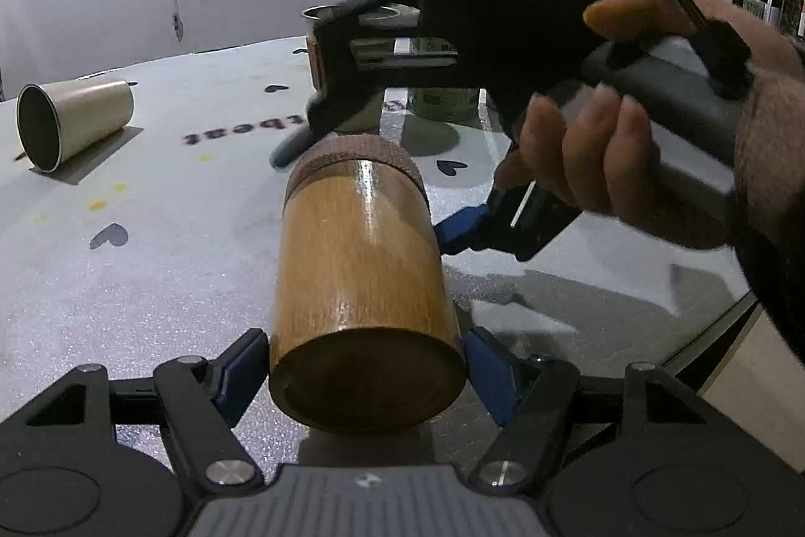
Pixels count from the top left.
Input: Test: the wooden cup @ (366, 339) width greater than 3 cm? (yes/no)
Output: Yes.
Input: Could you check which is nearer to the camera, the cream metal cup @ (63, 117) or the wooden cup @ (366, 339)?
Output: The wooden cup.
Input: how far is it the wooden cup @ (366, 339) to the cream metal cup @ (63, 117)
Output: 34.3 cm.
